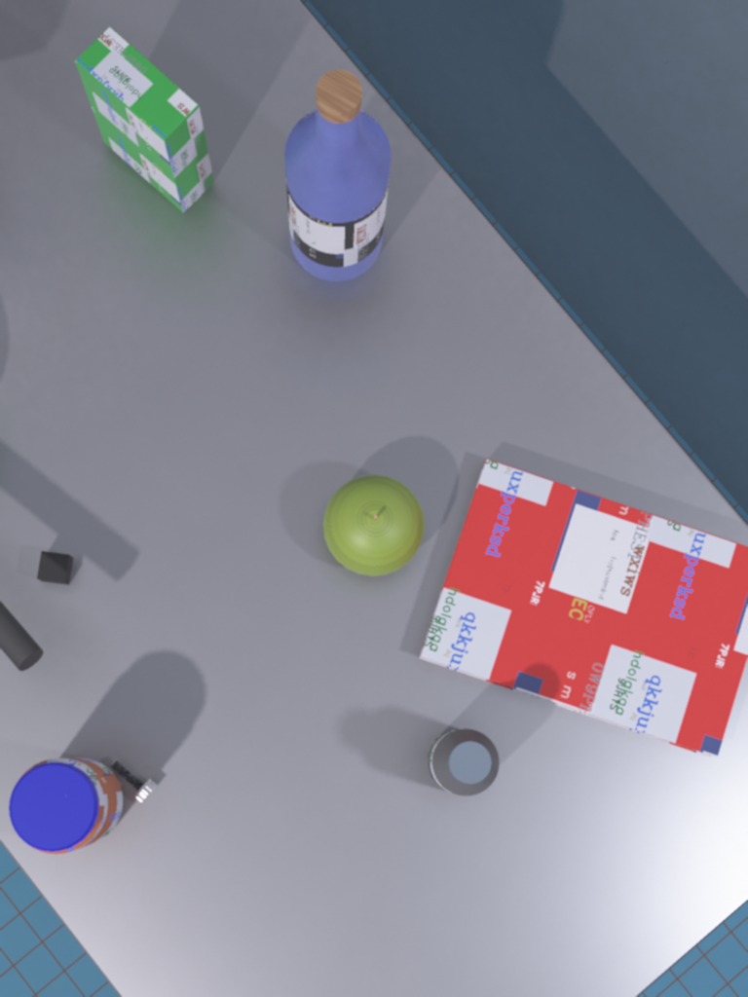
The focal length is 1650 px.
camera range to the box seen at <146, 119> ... 3.9 feet
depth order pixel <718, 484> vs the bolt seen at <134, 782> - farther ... Pixel <718, 484>
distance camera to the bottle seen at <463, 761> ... 3.9 feet
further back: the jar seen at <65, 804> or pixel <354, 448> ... Pixel <354, 448>
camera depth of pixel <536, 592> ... 4.2 feet
